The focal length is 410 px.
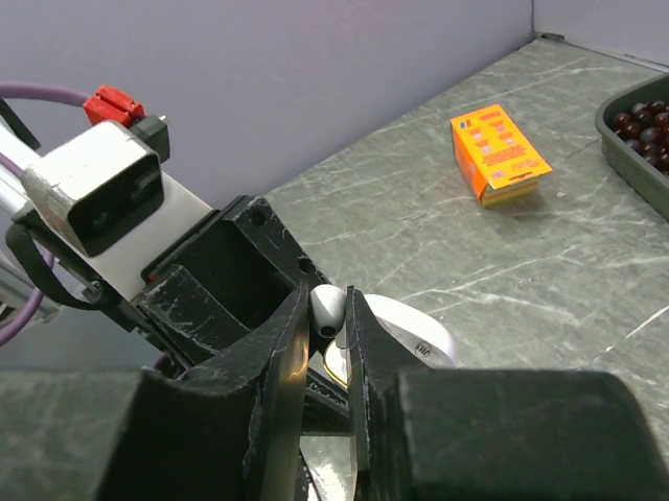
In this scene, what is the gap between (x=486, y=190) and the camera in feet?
1.672

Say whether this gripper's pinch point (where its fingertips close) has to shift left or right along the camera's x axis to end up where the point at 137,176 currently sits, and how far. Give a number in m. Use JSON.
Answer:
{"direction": "left", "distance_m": 0.075}

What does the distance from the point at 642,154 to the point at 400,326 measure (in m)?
0.478

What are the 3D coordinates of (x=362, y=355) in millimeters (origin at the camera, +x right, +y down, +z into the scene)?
(4, 23, 87)

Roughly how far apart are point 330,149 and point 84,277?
57.5 cm

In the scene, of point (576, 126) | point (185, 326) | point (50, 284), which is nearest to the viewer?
point (185, 326)

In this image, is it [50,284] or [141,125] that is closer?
[141,125]

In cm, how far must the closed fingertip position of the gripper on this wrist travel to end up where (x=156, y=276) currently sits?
8.2

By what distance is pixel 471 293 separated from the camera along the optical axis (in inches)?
18.77

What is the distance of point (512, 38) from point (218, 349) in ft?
2.875

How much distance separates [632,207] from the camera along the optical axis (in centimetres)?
48.6

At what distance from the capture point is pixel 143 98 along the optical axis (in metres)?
0.578

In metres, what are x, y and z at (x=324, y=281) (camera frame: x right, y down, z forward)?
(-0.009, 0.016, 0.203)

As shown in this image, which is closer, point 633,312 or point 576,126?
point 633,312

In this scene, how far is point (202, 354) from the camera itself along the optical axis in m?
0.176

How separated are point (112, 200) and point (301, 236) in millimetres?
466

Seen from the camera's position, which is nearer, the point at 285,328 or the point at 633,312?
the point at 285,328

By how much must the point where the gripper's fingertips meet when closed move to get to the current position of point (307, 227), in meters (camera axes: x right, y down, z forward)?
(-0.047, -0.051, 0.483)

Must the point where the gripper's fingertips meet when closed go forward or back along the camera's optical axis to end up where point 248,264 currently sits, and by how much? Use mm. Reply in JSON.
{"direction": "forward", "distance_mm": 57}

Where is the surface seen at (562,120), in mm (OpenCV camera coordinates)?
(334, -194, 617)

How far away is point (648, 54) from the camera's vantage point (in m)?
0.657

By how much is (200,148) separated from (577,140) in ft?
1.866

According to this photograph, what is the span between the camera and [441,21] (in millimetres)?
718

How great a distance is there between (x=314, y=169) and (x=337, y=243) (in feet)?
0.622

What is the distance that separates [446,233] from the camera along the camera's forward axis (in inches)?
21.44

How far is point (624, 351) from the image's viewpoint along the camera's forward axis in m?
0.389

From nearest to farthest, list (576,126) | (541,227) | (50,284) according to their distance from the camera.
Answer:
(50,284), (541,227), (576,126)
